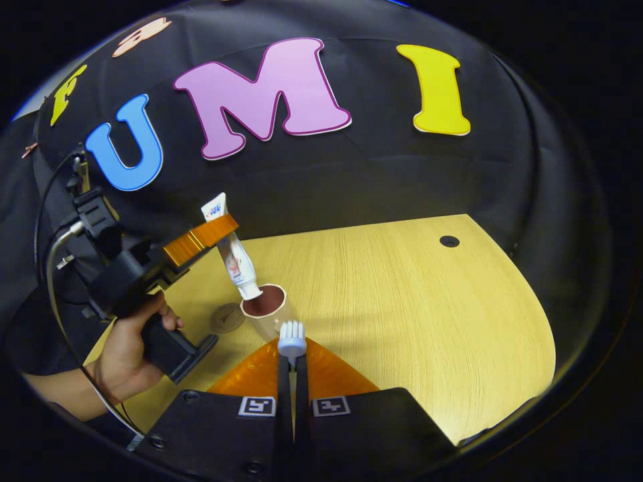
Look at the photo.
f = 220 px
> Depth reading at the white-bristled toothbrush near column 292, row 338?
about 0.117 metres
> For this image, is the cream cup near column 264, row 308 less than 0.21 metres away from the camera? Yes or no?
no
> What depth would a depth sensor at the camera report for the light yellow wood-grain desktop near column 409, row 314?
about 0.319 metres
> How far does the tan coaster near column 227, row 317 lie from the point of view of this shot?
about 0.397 metres
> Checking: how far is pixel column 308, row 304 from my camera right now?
about 0.394 metres
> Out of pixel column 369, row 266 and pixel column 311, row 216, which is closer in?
pixel column 369, row 266
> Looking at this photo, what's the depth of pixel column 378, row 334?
about 0.302 metres
